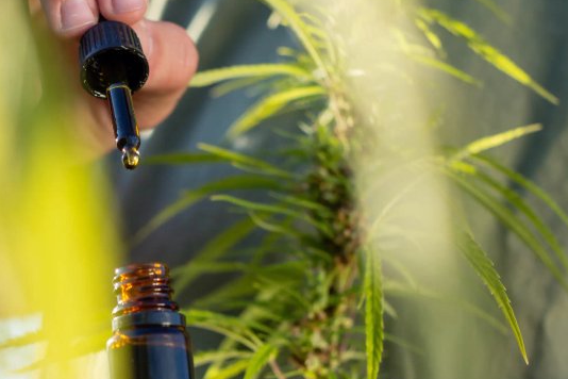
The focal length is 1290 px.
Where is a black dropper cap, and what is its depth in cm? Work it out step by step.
Location: (115, 79)
Opposite edges: (103, 20), (133, 169)
Span in pixels = √((133 - 103)² + (169 - 20)²) = 152 px
True span ≈ 4.6 cm
Depth = focal length · true span / span in pixels = 1290 · 4.6 / 152 = 39.0 cm
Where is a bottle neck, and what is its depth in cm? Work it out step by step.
Location: (145, 295)
Opposite edges: (115, 272), (180, 325)
Span in pixels = √((180 - 115)² + (325 - 272)²) = 84 px
True span ≈ 2.2 cm
Depth = focal length · true span / span in pixels = 1290 · 2.2 / 84 = 33.8 cm
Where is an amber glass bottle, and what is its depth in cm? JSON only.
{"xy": [150, 355], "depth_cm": 33.4}
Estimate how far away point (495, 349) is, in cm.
48.3
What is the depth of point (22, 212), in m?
0.257
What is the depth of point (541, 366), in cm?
48.0
